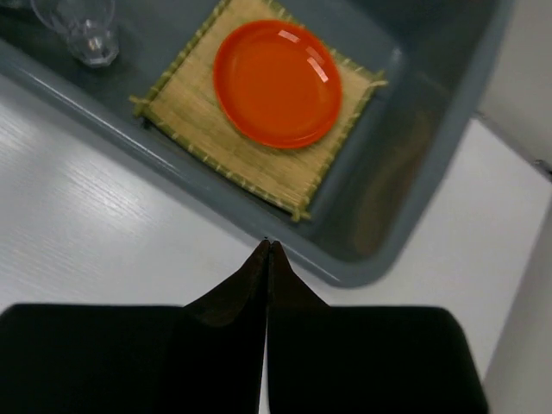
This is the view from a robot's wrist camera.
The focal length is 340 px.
(1) please estimate depth for the yellow woven mat at [194, 116]
Answer in centimeters. Round it.
Solution: 37
(2) Estimate, in the real 3D scene, the distance from the orange plate at [278, 81] to the yellow woven mat at [194, 116]. Answer in centimeters. Round it.
Solution: 11
(3) Checking: how far is the orange plate at [278, 81] from my camera right now, in centimeters? Round it.
Solution: 40
(4) For this image, determine the depth of the white tabletop at [103, 241]. Answer in centimeters. Round it.
Solution: 35
(5) From this vantage point, how far off is the spot at [517, 180], in centimeters? Round it.
Solution: 52
(6) Say the depth of the spot at [434, 76]. Answer in centimeters. Round it.
Solution: 34
